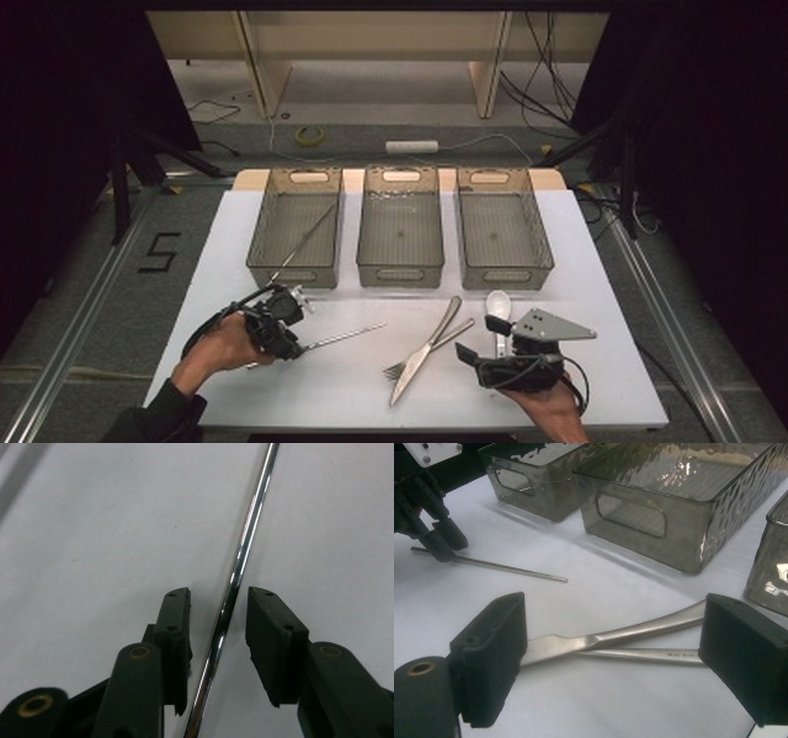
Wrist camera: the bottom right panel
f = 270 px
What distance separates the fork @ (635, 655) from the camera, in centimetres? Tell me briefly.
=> 20.2 centimeters.
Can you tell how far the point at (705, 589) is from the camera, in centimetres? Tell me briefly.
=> Looks like 24.2 centimeters.
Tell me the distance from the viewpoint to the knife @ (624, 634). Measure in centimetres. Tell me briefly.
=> I'd estimate 21.3 centimeters.
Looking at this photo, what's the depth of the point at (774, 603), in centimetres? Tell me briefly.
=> Somewhere near 20.7 centimeters.
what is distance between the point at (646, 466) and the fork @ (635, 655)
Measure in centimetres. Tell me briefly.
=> Looks like 28.6 centimeters.
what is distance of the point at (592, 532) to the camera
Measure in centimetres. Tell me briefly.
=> I'd say 32.3 centimeters.
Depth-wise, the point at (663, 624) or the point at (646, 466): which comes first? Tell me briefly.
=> The point at (663, 624) is nearer.
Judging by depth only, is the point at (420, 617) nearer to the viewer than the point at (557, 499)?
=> Yes
